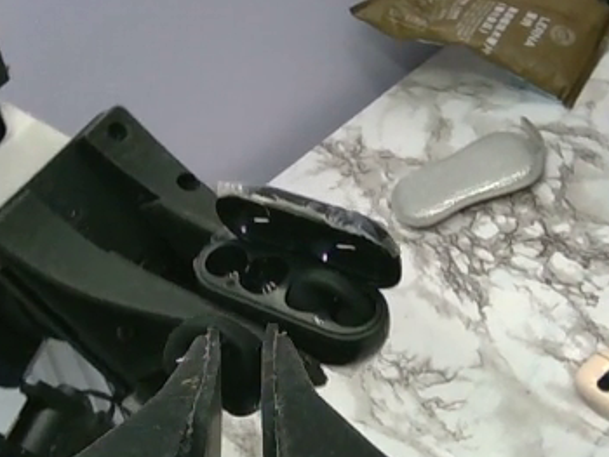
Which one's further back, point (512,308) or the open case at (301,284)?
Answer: Point (512,308)
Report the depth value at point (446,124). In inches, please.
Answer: 32.0 inches
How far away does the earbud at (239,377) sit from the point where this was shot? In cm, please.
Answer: 22.0 centimetres
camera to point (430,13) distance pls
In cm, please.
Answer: 80.6 centimetres
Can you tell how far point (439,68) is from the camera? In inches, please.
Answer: 35.5 inches
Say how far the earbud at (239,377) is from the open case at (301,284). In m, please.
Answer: 0.038 metres
